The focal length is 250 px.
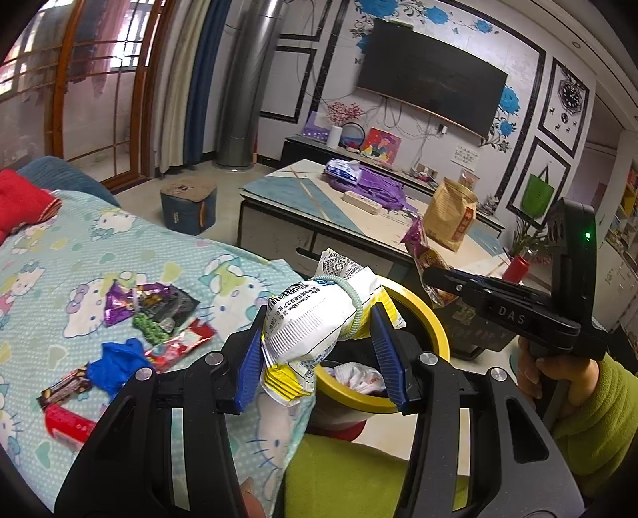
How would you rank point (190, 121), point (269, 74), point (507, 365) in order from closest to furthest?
1. point (507, 365)
2. point (190, 121)
3. point (269, 74)

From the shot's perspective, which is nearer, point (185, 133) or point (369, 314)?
point (369, 314)

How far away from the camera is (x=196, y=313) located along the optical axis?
0.790 ft

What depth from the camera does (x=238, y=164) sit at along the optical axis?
2202mm

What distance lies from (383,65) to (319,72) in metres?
0.610

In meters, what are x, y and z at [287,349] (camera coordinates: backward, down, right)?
(-0.094, 0.036, -0.013)

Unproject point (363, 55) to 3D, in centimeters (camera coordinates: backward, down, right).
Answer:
(-163.0, -183.1, 40.3)

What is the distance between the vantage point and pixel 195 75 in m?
1.353

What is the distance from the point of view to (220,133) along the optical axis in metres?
2.024

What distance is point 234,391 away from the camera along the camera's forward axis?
0.208 feet

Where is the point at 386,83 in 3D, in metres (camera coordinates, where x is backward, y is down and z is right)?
(-1.660, -1.499, 0.578)

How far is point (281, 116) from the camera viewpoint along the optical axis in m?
2.145

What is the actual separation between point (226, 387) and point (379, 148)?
2255mm

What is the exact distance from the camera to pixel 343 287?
11.2cm

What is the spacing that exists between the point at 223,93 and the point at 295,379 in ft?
8.596

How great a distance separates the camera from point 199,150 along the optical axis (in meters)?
1.871

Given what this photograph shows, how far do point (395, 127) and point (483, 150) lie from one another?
2.795ft

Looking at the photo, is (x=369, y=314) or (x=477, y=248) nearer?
(x=369, y=314)

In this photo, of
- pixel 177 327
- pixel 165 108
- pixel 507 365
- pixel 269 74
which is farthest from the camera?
pixel 269 74

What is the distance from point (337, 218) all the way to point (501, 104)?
2093mm

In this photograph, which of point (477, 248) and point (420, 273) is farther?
point (477, 248)

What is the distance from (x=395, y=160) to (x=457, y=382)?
2268 mm

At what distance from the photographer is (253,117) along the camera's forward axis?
6.548 ft
